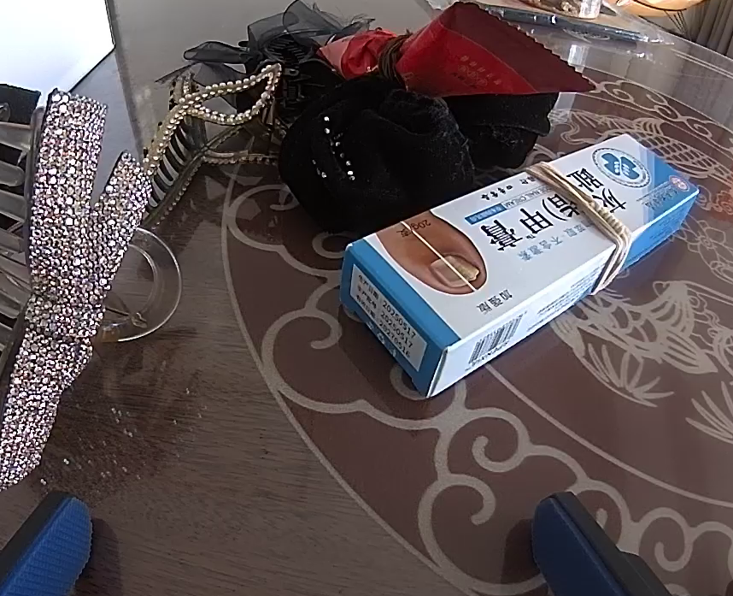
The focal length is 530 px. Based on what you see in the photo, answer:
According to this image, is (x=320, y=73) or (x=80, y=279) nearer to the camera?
(x=80, y=279)

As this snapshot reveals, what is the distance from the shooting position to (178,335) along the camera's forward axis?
13.8cm

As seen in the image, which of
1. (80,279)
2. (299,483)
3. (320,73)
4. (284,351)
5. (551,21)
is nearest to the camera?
(80,279)

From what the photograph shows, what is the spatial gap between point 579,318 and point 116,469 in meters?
0.14

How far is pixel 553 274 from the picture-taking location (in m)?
0.13

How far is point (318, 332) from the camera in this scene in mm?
143

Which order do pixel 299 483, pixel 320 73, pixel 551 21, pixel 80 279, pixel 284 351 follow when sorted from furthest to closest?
pixel 551 21
pixel 320 73
pixel 284 351
pixel 299 483
pixel 80 279

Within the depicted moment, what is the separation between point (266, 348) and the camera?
13.8cm

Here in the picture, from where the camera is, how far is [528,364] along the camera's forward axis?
0.466 feet

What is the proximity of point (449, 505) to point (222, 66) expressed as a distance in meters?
0.18

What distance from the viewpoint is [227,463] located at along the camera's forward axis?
11.6 cm

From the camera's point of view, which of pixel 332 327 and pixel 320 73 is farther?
pixel 320 73

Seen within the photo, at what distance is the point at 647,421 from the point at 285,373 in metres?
0.10

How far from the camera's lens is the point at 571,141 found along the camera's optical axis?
0.752 ft

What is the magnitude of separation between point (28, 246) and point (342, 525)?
88 mm

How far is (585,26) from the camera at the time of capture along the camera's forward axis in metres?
0.35

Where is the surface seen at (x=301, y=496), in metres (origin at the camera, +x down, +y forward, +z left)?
(0.045, 0.112, 0.014)

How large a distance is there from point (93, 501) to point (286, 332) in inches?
2.67

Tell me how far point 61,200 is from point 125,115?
0.509 ft

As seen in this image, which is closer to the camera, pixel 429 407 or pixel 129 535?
pixel 129 535

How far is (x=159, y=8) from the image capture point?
328 mm

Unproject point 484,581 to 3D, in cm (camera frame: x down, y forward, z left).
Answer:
(6.2, 10.2, -2.8)

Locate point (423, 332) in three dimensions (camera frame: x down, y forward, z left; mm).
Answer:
(8, 119, -13)
